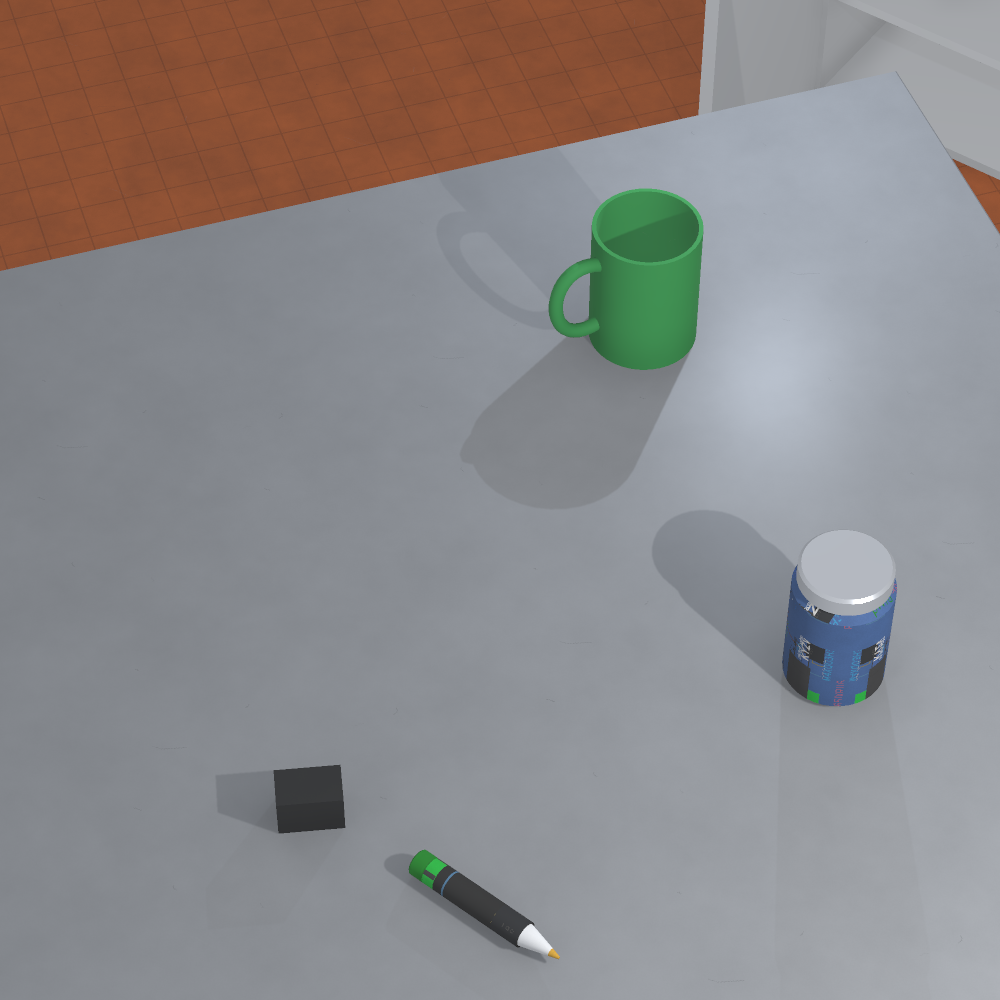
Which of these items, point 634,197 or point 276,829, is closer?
point 276,829

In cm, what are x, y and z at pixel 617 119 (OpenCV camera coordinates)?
(12.4, -40.2, 322.5)

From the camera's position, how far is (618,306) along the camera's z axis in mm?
2088

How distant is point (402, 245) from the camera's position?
87.01 inches

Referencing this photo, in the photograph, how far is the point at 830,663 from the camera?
1893mm

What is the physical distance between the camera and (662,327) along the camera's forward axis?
209.9 cm

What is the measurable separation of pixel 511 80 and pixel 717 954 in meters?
1.629

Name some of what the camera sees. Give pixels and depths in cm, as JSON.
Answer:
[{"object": "marker", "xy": [478, 903], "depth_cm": 181.3}, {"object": "block", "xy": [309, 799], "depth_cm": 184.8}]

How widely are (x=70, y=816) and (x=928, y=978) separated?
530 millimetres

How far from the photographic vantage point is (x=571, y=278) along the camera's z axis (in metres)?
2.070

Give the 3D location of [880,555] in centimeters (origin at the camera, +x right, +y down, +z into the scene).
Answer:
(23.4, 3.4, 187.6)

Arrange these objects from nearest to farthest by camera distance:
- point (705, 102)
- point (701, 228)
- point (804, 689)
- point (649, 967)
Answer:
point (649, 967), point (804, 689), point (701, 228), point (705, 102)

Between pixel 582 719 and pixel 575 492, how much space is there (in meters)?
0.192

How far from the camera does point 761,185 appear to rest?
2253 mm

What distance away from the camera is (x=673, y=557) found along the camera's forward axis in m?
2.014

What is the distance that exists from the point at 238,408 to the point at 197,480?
0.071 meters

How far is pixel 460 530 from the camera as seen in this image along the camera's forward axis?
2.029 meters

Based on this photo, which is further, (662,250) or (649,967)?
(662,250)
